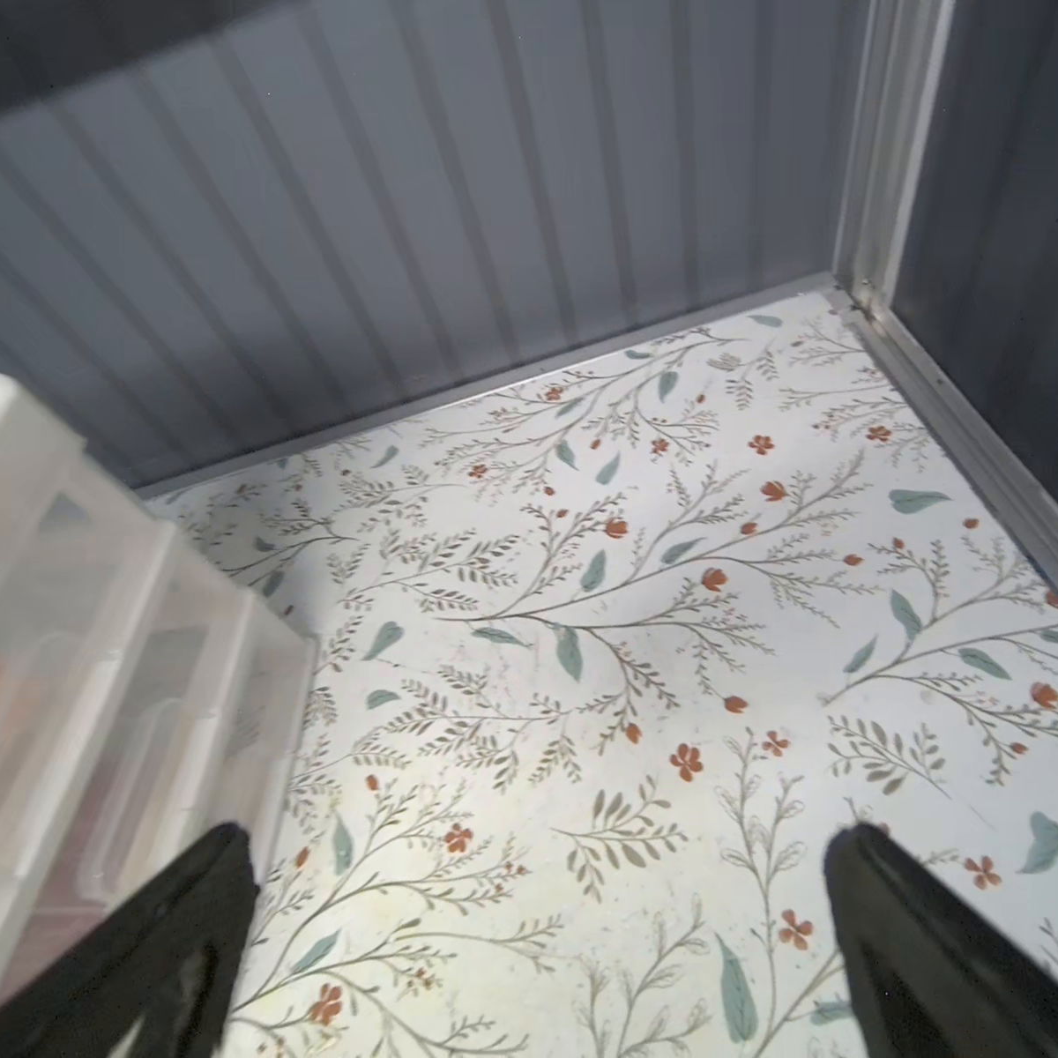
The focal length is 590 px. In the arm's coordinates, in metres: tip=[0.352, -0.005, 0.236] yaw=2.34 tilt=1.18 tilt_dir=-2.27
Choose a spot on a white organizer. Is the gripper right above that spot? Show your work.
White organizer: pixel (14, 696)
Going straight down, the gripper lands at: (670, 992)
Offset right in the image ≈ -0.233 m
Offset up in the image ≈ 0.078 m
Image right, in the arm's axes = (cos(yaw), sin(yaw)) = (cos(2.34), sin(2.34)) = (-0.696, 0.718)
Image up, in the arm's axes = (-sin(yaw), cos(yaw)) = (-0.718, -0.696)
Move = offset right * image right + offset up * image up = -0.233 * (-0.696, 0.718) + 0.078 * (-0.718, -0.696) = (0.106, -0.222) m
New position = tip + move = (0.352, -0.005) + (0.106, -0.222) = (0.458, -0.227) m
Distance to move = sqrt(0.106^2 + (-0.222)^2) = 0.246 m
Lined up (within 0.02 m)? 0.246 >= 0.02, so no
